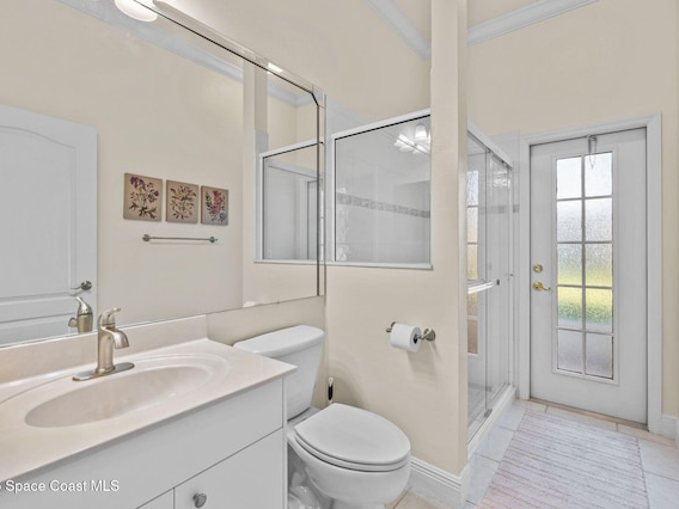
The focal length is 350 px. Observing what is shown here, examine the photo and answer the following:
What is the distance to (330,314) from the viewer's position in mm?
2010

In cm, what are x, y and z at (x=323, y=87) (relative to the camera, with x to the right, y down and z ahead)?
(-10, -99, 207)

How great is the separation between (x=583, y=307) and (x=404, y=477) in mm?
1977

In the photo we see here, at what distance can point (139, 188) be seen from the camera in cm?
125

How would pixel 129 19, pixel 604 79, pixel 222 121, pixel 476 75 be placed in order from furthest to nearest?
pixel 476 75 > pixel 604 79 > pixel 222 121 > pixel 129 19

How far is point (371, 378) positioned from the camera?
1869 mm

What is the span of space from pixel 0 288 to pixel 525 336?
2.96 meters

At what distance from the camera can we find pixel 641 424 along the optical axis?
2301 mm

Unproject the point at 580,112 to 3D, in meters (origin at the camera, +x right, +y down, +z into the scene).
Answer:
(1.68, -0.99, 2.43)

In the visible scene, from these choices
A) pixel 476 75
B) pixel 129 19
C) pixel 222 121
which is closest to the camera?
pixel 129 19

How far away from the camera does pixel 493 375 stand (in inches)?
94.7

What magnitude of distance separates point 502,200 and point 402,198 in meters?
1.02

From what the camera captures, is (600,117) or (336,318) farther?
(600,117)

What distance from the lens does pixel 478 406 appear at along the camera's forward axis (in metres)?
2.14

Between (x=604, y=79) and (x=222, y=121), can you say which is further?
(x=604, y=79)

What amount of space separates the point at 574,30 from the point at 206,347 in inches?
122

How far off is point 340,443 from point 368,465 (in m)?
0.16

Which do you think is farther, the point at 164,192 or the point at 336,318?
the point at 336,318

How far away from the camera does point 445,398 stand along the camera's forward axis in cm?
161

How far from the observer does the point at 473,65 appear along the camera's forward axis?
2873mm

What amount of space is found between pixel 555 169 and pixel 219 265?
2.47 meters

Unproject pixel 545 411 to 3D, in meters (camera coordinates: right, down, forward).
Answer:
(1.49, 1.13, 2.51)

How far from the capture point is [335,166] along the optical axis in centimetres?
209
